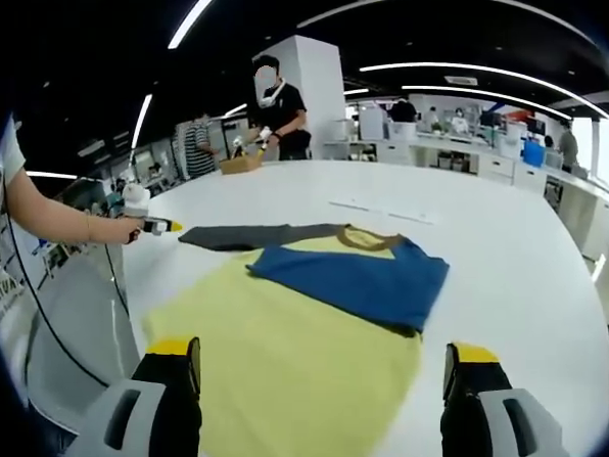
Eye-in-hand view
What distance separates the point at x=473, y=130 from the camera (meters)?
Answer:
3.895
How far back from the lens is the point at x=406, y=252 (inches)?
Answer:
13.3
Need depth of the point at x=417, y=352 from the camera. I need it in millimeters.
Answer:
181
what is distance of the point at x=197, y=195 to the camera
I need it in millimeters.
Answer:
1044
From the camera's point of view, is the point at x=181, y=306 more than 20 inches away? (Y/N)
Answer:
N
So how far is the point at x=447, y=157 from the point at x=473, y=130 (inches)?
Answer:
62.8
